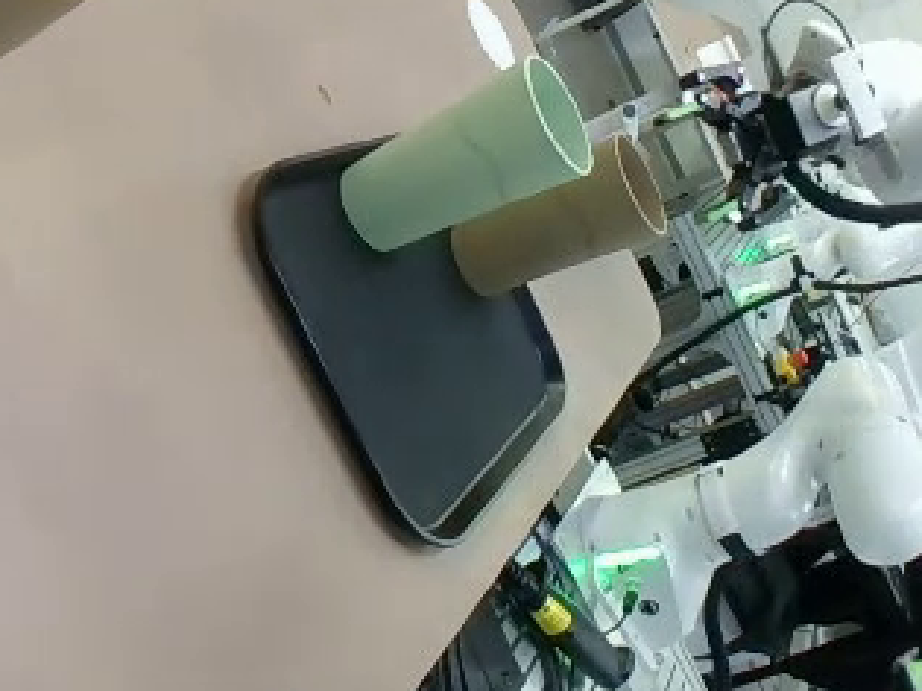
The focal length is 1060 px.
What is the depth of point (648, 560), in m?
1.149
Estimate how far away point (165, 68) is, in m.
0.578
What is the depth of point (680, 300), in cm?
286.7
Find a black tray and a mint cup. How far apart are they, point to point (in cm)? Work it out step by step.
Black tray: at (443, 376), depth ~ 74.8 cm
Mint cup: at (501, 147), depth ~ 64.8 cm
Difference in the image plane ~ 15.5 cm
Depth difference = 74.8 - 64.8 = 10.0 cm
Total distance = sqrt(difference in the image plane**2 + depth difference**2) = sqrt(15.5**2 + 10.0**2) = 18.4 cm
